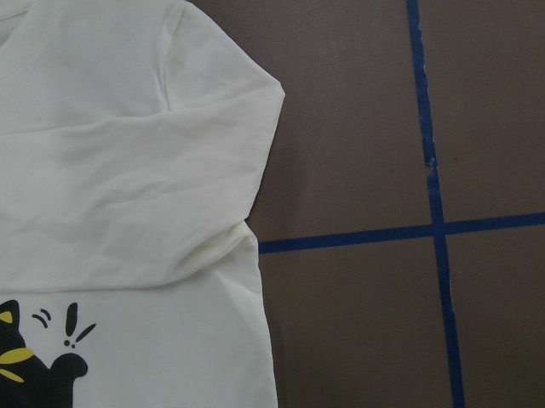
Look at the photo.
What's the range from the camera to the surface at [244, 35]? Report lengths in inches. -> 13.2
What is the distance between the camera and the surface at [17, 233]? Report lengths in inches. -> 12.3
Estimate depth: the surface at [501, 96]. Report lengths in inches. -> 13.2
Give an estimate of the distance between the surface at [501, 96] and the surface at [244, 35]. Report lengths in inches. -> 8.8
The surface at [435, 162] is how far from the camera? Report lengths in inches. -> 13.0
